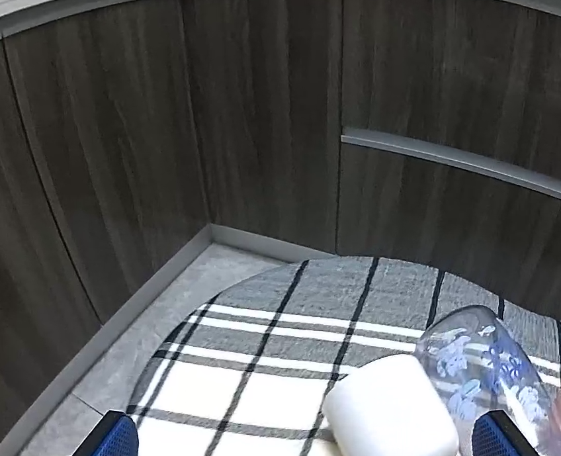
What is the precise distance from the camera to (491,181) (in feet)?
2.390

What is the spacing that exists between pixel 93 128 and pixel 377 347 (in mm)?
695

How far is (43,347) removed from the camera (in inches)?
28.09

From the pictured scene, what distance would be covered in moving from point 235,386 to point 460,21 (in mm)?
683

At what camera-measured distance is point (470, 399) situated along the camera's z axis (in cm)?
19.8

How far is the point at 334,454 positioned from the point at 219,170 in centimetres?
91.2

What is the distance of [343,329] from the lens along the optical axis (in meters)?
0.322

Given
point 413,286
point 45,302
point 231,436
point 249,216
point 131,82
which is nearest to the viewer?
point 231,436

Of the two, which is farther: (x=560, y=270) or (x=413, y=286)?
(x=560, y=270)

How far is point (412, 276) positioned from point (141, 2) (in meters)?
0.776

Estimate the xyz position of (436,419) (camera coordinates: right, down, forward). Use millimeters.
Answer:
(85, 101, 189)

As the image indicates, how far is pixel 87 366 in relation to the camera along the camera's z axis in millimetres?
848

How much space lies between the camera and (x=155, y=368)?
0.977 feet

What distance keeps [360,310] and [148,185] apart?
722mm

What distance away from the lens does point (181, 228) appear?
108.7 centimetres

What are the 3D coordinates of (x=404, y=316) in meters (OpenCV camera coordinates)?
(0.106, 0.074, 0.331)

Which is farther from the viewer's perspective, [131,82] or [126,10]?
[131,82]

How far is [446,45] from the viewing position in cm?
64.4

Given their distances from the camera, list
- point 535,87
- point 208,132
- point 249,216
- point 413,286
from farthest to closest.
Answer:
1. point 249,216
2. point 208,132
3. point 535,87
4. point 413,286

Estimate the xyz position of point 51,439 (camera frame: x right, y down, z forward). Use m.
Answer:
(-0.529, 0.444, 0.717)

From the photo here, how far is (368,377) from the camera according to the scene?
0.209 m

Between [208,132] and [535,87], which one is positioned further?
[208,132]

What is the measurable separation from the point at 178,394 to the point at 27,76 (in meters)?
0.608
